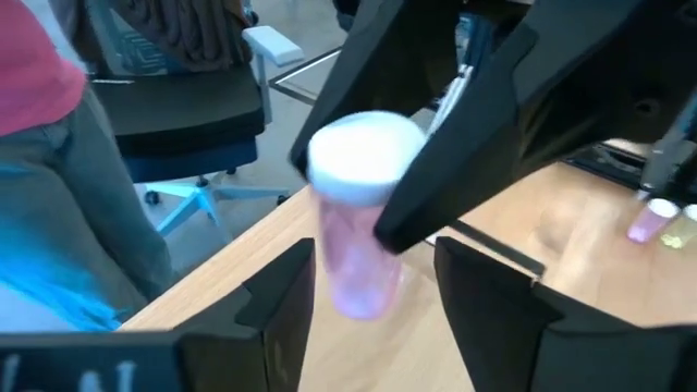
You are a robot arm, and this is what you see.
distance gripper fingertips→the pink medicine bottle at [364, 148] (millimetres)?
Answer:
44 mm
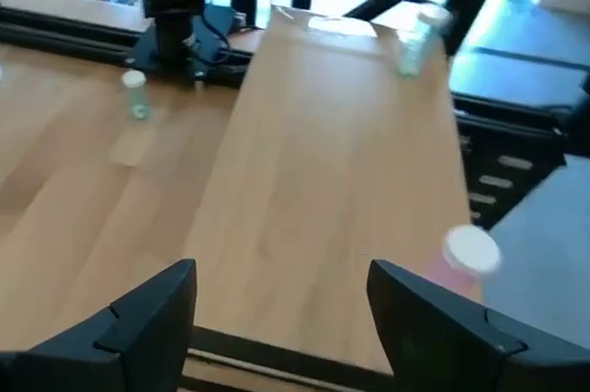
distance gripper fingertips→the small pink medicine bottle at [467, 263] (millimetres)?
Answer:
129 mm
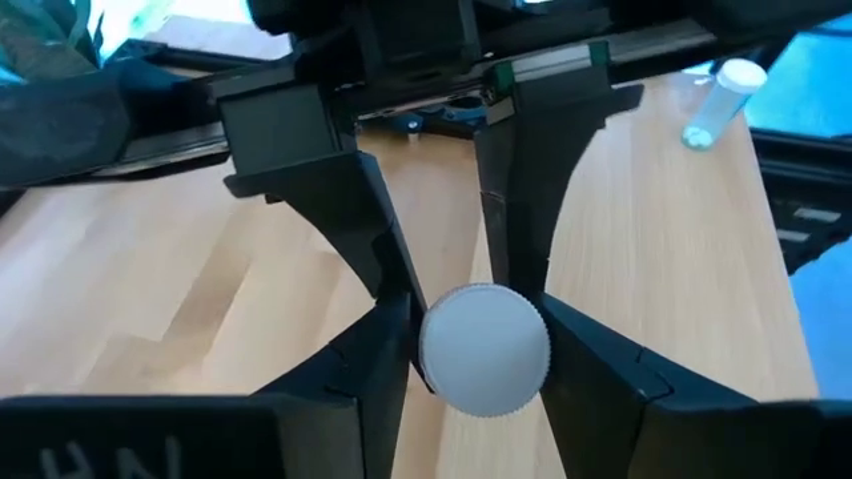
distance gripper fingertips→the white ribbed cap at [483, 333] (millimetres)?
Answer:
16 mm
